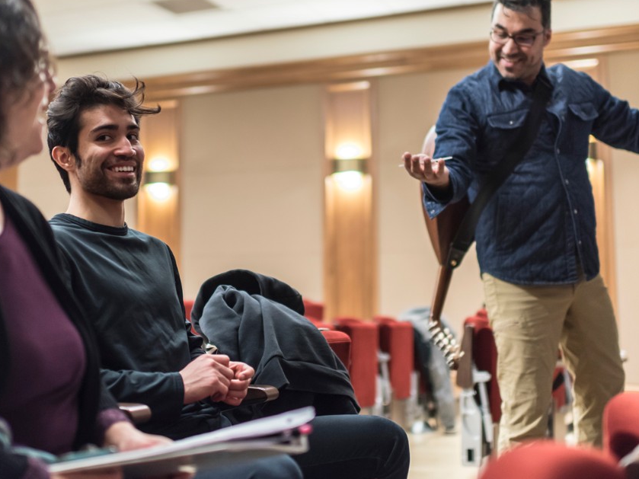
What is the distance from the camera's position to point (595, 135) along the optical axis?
2979 mm

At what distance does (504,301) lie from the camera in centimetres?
273

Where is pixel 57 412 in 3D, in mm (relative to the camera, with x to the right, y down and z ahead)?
(-350, 231, 1182)

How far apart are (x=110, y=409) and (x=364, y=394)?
3.54 metres

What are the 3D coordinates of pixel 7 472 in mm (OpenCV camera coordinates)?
(-339, 253, 960)

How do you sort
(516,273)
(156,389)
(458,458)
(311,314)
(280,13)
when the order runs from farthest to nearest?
(280,13) > (311,314) > (458,458) > (516,273) > (156,389)

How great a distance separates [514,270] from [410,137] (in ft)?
19.7

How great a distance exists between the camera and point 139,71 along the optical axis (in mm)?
9679

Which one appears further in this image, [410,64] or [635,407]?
[410,64]

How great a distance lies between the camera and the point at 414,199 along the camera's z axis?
854 cm

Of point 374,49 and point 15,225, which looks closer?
point 15,225

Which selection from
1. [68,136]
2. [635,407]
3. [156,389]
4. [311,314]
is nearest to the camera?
[635,407]

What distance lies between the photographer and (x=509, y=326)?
270 cm

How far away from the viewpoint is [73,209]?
2.04 m

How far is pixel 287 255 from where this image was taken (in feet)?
29.7

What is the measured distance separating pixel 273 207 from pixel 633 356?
367cm

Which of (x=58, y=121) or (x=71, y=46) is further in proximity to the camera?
(x=71, y=46)

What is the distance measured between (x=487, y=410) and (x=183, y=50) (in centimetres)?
650

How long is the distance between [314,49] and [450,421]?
4.40 metres

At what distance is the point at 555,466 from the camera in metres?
0.77

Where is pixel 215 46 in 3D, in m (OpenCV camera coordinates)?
(-1.10, -2.05, 9.36)

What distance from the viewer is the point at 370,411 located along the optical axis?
5278mm

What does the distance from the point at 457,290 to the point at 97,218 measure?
655 cm
